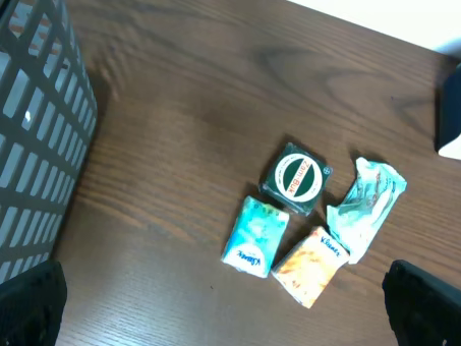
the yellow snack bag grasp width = 5.0 centimeters
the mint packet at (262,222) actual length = 7.5 centimeters
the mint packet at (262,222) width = 4.9 centimeters
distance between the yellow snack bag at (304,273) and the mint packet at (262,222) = 7.0 centimeters
